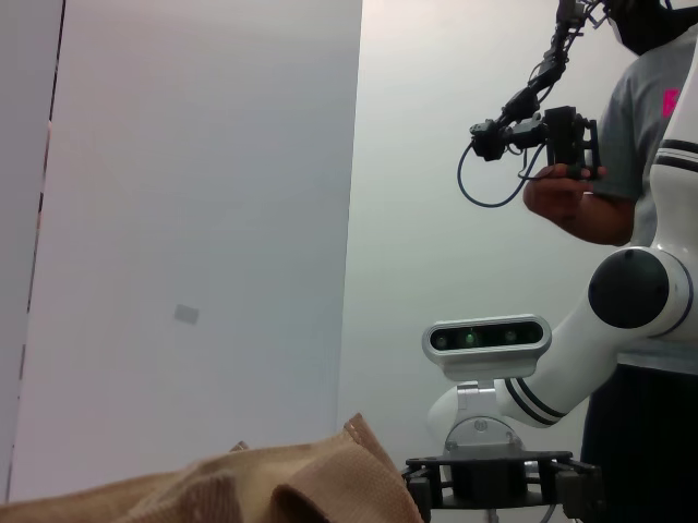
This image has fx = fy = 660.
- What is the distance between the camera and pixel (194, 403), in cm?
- 90.3 centimetres.
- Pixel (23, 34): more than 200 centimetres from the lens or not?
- No.
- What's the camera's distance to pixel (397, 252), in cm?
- 210.3 centimetres.
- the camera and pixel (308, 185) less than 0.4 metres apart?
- No.
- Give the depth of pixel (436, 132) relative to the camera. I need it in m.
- 2.153 metres.
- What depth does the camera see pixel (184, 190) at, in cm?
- 94.6 centimetres.
